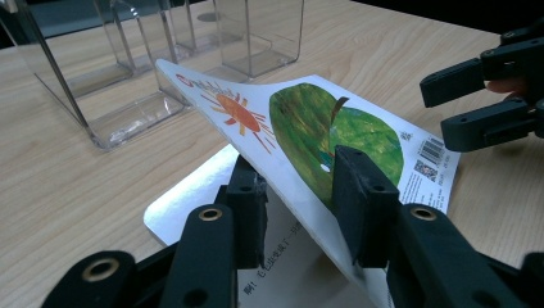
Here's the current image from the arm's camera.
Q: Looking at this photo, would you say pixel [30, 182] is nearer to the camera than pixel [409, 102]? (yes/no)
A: yes
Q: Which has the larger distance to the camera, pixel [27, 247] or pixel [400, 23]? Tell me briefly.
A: I think pixel [400, 23].
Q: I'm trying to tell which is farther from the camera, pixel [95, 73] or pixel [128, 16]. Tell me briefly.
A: Pixel [95, 73] lies farther out.
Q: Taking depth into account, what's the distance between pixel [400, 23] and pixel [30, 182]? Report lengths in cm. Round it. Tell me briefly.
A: Looks like 51cm.
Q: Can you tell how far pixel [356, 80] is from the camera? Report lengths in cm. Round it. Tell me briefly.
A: Its depth is about 31cm.
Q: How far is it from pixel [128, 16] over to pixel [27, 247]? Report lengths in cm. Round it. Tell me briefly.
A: About 18cm.
